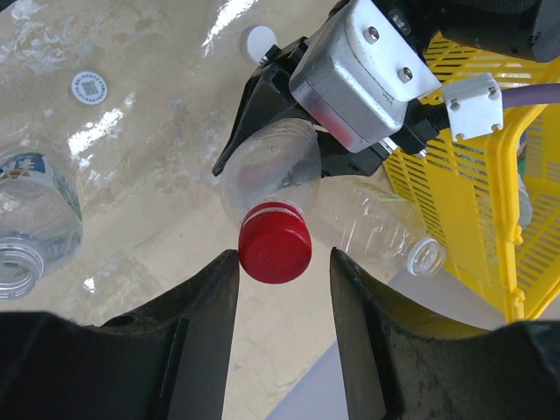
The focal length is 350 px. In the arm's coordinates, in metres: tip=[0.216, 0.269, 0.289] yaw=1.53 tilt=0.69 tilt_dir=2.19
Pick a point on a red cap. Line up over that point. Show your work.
Red cap: at (275, 240)
Spot straight below the gripper: (283, 256)
Gap right in the picture: about -0.005 m
Gap up in the picture: about 0.012 m
Picture right, in the arm's axes = (cos(yaw), sin(yaw)) = (cos(1.53), sin(1.53)) = (0.041, 0.999)
Picture up, in the arm's axes = (-sin(yaw), cos(yaw)) = (-0.999, 0.041)
Move = gap right * picture right + gap up * picture up = -0.005 * (0.041, 0.999) + 0.012 * (-0.999, 0.041) = (-0.012, -0.005) m
Goal = tip + move = (0.216, 0.269) + (-0.012, -0.005) = (0.204, 0.264) m
Distance to move = sqrt((-0.012)^2 + (-0.005)^2) = 0.013 m
Lined up before the move (within 0.02 m)? 0.013 < 0.02, so yes
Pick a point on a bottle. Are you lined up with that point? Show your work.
Bottle: at (41, 231)
Spot straight below the gripper: (283, 256)
Gap right in the picture: about -0.094 m
Gap up in the picture: about -0.018 m (measured parallel to the ground, though from here the point appears above the landing spot)
Picture right, in the arm's axes = (cos(yaw), sin(yaw)) = (cos(1.53), sin(1.53)) = (0.041, 0.999)
Picture up, in the arm's axes = (-sin(yaw), cos(yaw)) = (-0.999, 0.041)
Move = gap right * picture right + gap up * picture up = -0.094 * (0.041, 0.999) + (-0.018) * (-0.999, 0.041) = (0.014, -0.095) m
Goal = tip + move = (0.216, 0.269) + (0.014, -0.095) = (0.230, 0.174) m
Distance to move = sqrt(0.014^2 + (-0.095)^2) = 0.096 m
Lined up (within 0.02 m)? 0.096 >= 0.02, so no
